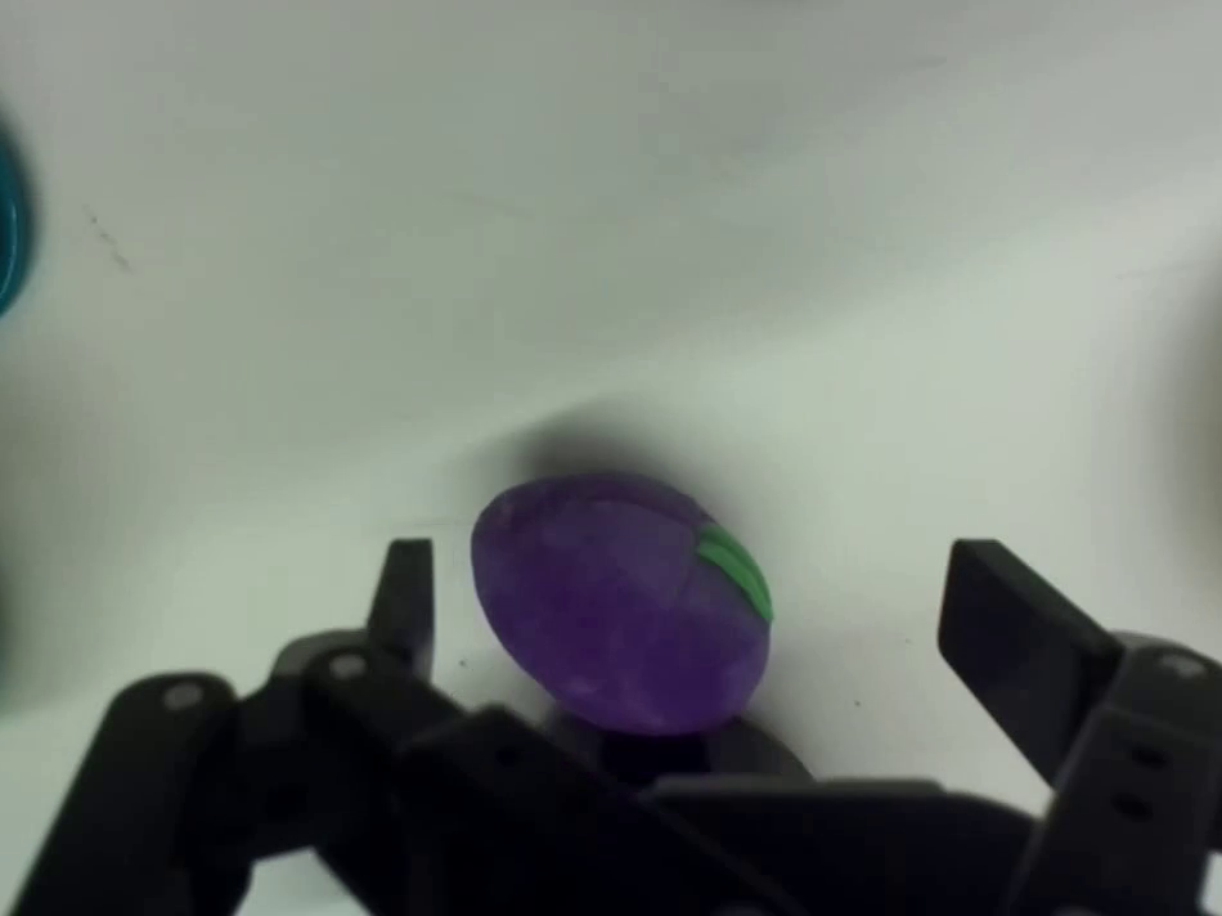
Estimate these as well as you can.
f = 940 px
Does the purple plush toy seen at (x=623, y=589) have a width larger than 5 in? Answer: no
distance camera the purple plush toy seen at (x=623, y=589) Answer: 0.248 m
